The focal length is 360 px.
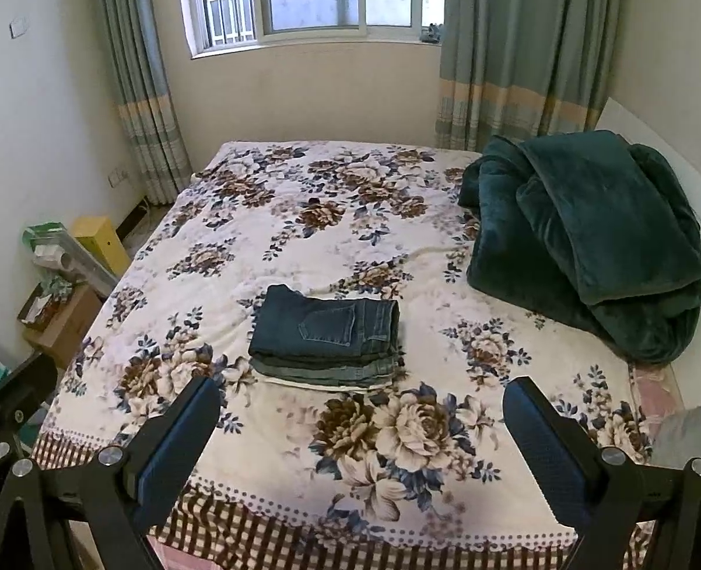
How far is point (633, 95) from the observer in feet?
3.517

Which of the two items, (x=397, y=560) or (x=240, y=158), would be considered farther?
(x=240, y=158)

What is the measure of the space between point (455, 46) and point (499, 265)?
112.1cm

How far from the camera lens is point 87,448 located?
68.7 cm

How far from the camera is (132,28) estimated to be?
1365mm

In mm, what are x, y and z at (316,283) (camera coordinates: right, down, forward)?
(-100, -3, 1069)

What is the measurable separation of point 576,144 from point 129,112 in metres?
2.403

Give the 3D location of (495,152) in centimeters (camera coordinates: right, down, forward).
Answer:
(53.0, -48.4, 117.6)

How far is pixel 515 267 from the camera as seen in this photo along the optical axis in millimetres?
934

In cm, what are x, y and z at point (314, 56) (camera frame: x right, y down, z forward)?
(-19.6, -118.5, 158.9)

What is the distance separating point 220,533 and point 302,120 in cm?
194.8

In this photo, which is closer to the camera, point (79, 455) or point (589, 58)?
point (79, 455)

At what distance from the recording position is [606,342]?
33.95 inches

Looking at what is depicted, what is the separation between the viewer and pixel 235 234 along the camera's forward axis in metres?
1.244

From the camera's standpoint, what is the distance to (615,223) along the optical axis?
0.749m

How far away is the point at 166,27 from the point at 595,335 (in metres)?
2.562

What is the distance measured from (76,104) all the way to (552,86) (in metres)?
2.644

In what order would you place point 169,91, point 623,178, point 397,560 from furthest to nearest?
point 169,91 → point 623,178 → point 397,560

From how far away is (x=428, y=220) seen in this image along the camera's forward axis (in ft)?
4.114

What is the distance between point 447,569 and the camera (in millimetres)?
524

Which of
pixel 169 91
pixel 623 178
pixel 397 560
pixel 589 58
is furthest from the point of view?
pixel 169 91

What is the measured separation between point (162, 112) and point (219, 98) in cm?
38.0
